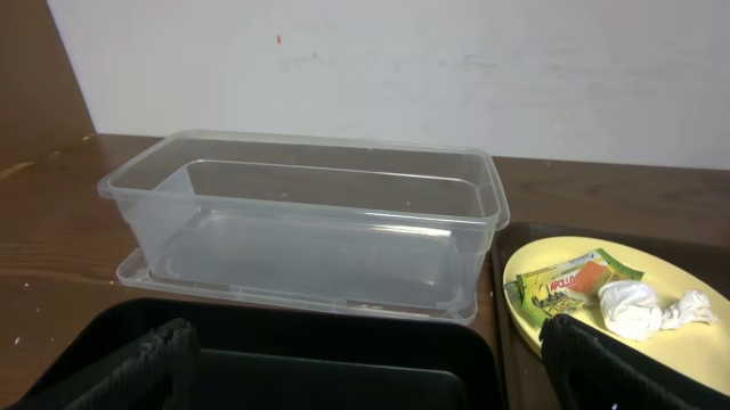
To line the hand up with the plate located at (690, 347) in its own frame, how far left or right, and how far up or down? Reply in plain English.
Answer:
To line the gripper up with the plate located at (690, 347) in its own frame, it should move 25.4 cm right and 15.5 cm down.
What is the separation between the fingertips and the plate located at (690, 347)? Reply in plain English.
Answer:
The plate located at (690, 347) is located 32.8 cm from the end effector's fingertips.
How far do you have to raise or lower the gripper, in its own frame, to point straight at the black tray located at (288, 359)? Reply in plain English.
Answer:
The up/down move of the end effector in its own frame that lines it up with the black tray located at (288, 359) is 15.1 cm down.
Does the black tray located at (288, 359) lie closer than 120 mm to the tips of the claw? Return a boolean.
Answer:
False
